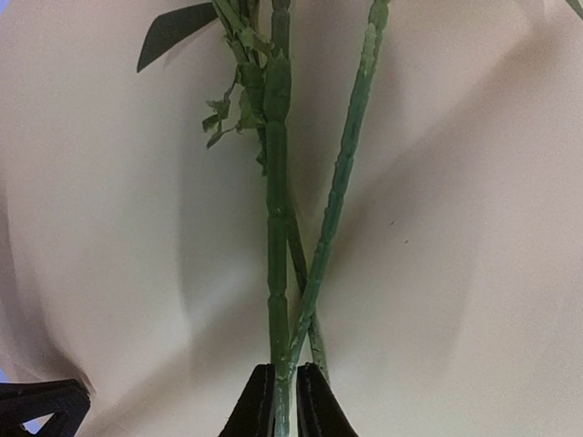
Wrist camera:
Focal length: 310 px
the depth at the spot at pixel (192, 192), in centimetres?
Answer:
11.4 centimetres
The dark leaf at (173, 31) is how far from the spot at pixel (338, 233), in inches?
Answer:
4.1 inches
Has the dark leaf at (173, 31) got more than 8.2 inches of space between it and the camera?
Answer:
no
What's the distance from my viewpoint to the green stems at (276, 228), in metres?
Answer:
0.107 metres
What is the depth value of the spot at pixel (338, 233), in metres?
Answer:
0.104 metres
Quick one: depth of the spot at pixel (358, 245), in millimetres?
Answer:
103 millimetres
